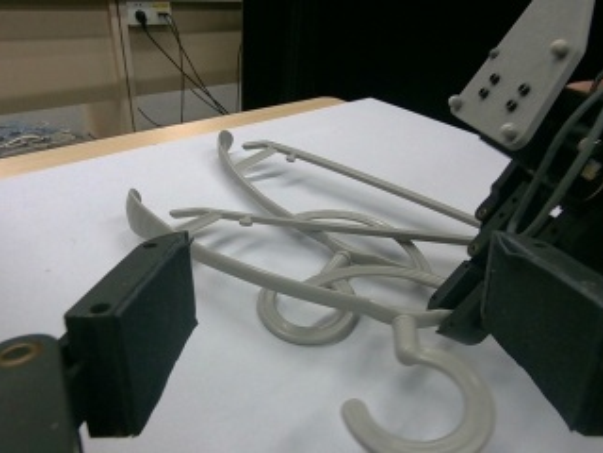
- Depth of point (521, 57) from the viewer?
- 15.7 centimeters
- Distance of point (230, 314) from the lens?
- 26.4 centimeters
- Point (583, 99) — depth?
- 15.2 centimeters
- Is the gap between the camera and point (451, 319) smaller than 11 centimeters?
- no
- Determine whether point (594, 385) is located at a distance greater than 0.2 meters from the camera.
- no
